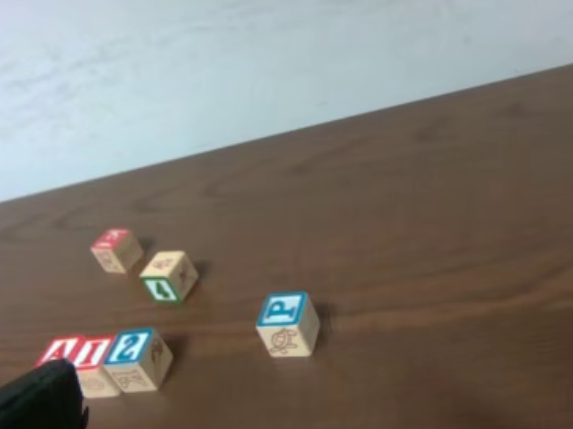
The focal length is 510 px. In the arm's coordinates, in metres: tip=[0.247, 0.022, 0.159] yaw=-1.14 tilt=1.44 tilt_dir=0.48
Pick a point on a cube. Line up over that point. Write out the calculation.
Cube: pixel (168, 275)
Where the gripper would land: below the image
Gap right in the image ≈ -0.175 m
Gap up in the image ≈ 0.252 m
Image right, in the arm's axes = (cos(yaw), sin(yaw)) = (cos(-1.14), sin(-1.14)) = (0.418, -0.909)
Image up, in the arm's axes = (-sin(yaw), cos(yaw)) = (0.909, 0.418)
Move = gap right × image right + gap up × image up = -0.175 × (0.418, -0.909) + 0.252 × (0.909, 0.418) = (0.156, 0.264) m
Goal = tip + move = (0.247, 0.022) + (0.156, 0.264) = (0.403, 0.286) m
Distance to move = √(0.156² + 0.264²) = 0.307 m
Lined up already (within 0.02 m)? 0.307 ≥ 0.02, so no
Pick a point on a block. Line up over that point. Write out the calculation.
Block: pixel (288, 325)
Where the gripper would land: below the image
Gap right in the image ≈ -0.070 m
Gap up in the image ≈ 0.170 m
Image right, in the arm's axes = (cos(yaw), sin(yaw)) = (cos(-1.14), sin(-1.14)) = (0.418, -0.909)
Image up, in the arm's axes = (-sin(yaw), cos(yaw)) = (0.909, 0.418)
Move = gap right × image right + gap up × image up = -0.070 × (0.418, -0.909) + 0.170 × (0.909, 0.418) = (0.125, 0.135) m
Goal = tip + move = (0.247, 0.022) + (0.125, 0.135) = (0.372, 0.157) m
Distance to move = √(0.125² + 0.135²) = 0.184 m
Lined up already (within 0.02 m)? 0.184 ≥ 0.02, so no
